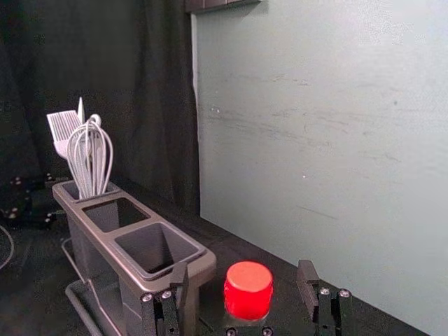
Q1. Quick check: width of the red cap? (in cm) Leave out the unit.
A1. 3.3

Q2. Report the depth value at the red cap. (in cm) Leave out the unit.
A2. 17.1

